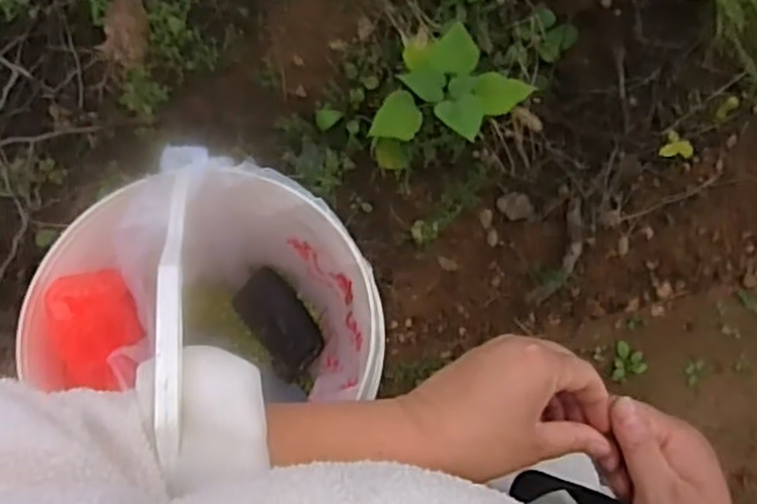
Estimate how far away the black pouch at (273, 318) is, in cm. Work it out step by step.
Opposite edges: (249, 275), (310, 368)
Actual size: about 9.6 cm
Size in pixels = sqrt((310 - 249)^2 + (368 - 275)^2) = 111 px
Focal length: about 750 px
Distance from the camera = focal length * actual size / size in pixels = 750 * 9.6 / 111 = 64.9 cm
